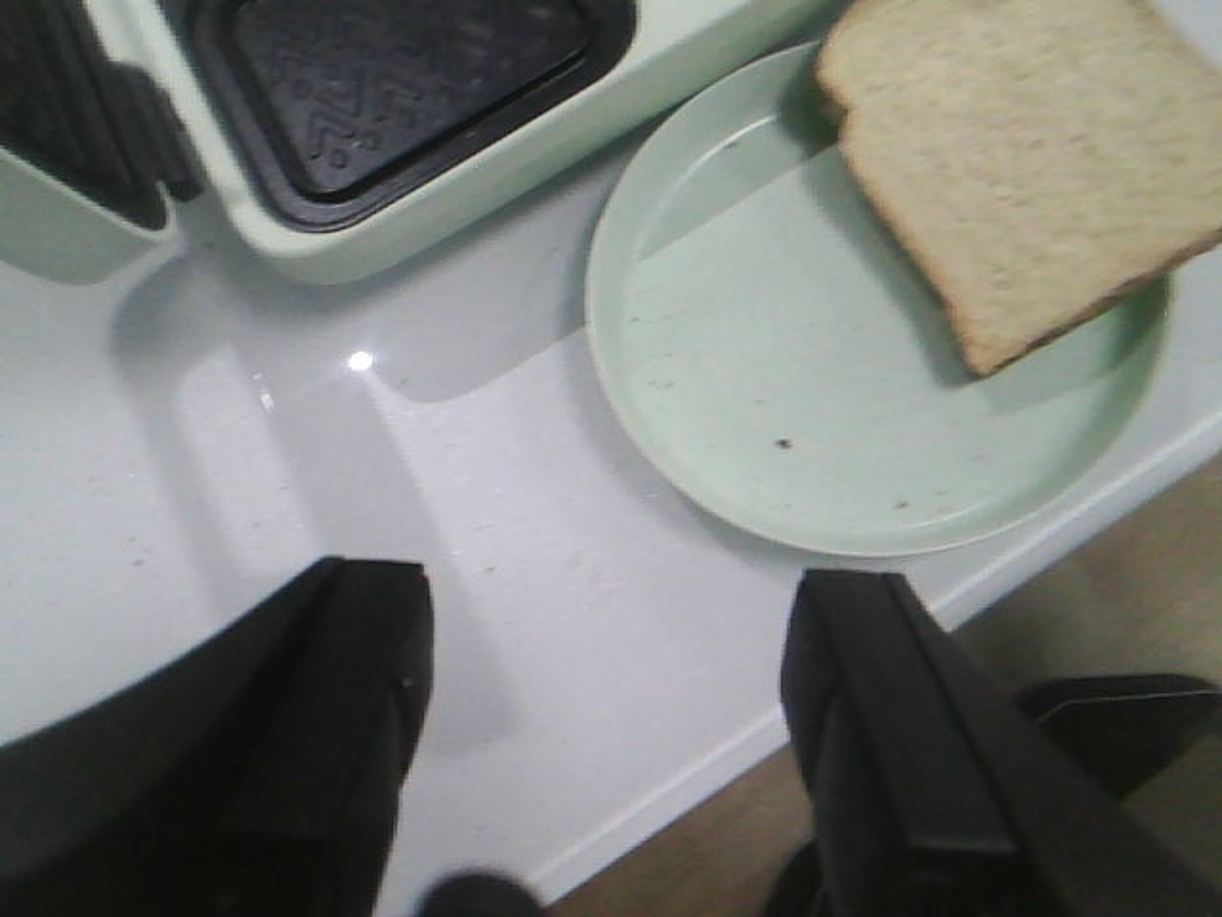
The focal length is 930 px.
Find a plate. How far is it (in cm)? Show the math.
Pixel: (778, 362)
Edge pixels: (618, 185), (1071, 483)
Size in pixels = √((1071 - 618)² + (483 - 185)²) = 542 px
Real size ≈ 17.9 cm
Distance from the camera = focal length × real size / size in pixels = 930 × 17.9 / 542 = 30.7 cm
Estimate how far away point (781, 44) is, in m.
0.346
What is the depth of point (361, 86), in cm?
32.0
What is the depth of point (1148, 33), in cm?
30.3
